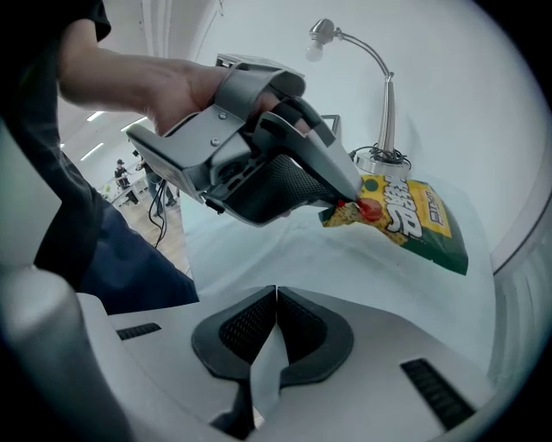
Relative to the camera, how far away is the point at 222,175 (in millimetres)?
105

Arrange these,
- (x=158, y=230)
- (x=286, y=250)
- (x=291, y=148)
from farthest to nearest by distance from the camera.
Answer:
(x=158, y=230)
(x=286, y=250)
(x=291, y=148)

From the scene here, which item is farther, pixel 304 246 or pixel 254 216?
pixel 304 246

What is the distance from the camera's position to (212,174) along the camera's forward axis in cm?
9.7

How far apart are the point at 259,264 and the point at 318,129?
15.1 cm

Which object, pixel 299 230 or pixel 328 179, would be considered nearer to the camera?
pixel 328 179

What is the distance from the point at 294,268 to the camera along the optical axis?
0.431ft

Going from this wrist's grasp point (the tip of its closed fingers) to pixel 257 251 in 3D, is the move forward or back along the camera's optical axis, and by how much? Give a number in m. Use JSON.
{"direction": "forward", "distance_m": 0.049}

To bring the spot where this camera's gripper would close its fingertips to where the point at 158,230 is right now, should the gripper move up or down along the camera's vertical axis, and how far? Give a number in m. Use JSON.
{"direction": "down", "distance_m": 0.096}

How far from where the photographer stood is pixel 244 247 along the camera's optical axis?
164 millimetres

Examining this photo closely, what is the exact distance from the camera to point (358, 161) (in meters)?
0.32

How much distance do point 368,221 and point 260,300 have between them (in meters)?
0.13

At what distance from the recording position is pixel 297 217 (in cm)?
18.9

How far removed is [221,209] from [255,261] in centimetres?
6.9

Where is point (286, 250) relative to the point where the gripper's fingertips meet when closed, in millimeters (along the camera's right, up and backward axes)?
(20, 19, -43)

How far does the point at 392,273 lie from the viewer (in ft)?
0.32

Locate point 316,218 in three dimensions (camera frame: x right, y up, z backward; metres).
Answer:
(0.058, 0.004, -0.180)

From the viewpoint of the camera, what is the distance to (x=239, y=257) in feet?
0.50

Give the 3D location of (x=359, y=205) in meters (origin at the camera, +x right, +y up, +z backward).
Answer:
(0.089, 0.017, -0.124)

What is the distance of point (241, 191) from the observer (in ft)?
0.41

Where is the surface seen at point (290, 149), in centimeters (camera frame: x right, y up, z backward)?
(1.3, 6.6, -11.1)

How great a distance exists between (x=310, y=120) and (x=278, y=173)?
0.06m

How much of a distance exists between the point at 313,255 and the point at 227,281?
10.0cm

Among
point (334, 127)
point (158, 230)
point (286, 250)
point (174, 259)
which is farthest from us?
point (158, 230)

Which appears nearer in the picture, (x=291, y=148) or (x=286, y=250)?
(x=291, y=148)

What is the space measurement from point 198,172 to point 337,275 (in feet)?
0.50

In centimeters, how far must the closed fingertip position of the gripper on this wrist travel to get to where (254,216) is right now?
6.4
